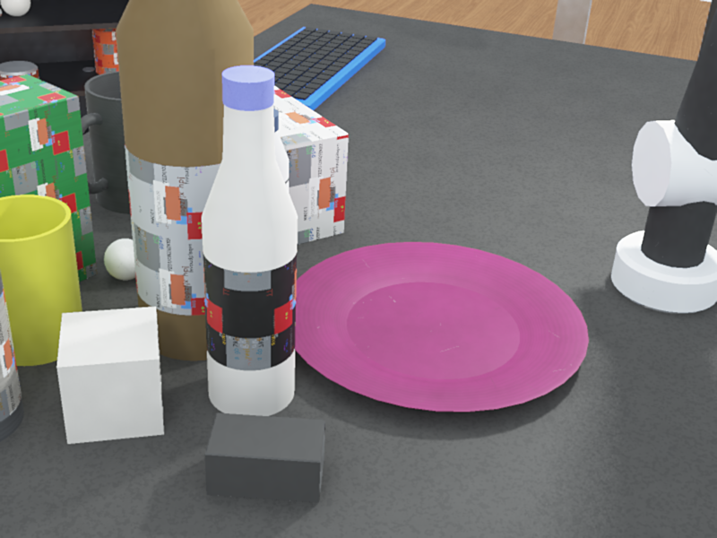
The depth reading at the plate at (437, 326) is 74 cm.
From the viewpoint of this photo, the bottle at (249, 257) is 57 cm away.
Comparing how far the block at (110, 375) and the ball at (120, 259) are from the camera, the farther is the ball.
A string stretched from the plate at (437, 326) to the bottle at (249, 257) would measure 21 cm.
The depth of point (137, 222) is 65 cm.
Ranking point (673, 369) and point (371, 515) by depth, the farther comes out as point (673, 369).
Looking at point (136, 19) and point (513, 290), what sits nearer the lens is point (136, 19).
